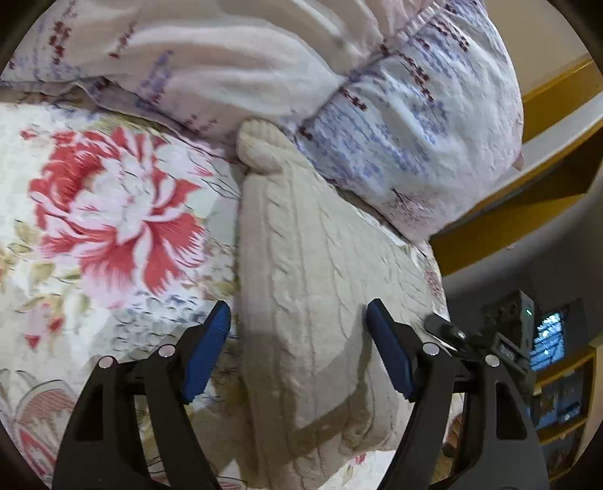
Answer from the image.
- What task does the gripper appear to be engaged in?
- The gripper appears to be handling or arranging a cream knitted fabric item on a bed.
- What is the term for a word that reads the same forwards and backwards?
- A palindrome
- Estimate the distance from the camera to the surface at (108, 305). Round it.
- Approx. 8 cm.
- Guess how far the floral quilt seen at (113, 207) is from the lens. Round it.
- Approx. 9 cm.
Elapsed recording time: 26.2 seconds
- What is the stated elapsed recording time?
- 26.2 seconds
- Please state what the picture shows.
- The picture shows a black gripper with blue-padded fingers positioned over a cream knitted fabric item on floral bedding.
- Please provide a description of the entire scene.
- A cream cable-knit fabric item lies on bedding printed with large red and pink flowers, next to pillows patterned with small purple and red sprigs. Two dark gripper fingers with blue pads extend into view from the bottom. Yellowish-brown shelving and a bright window are visible in the background on the right.
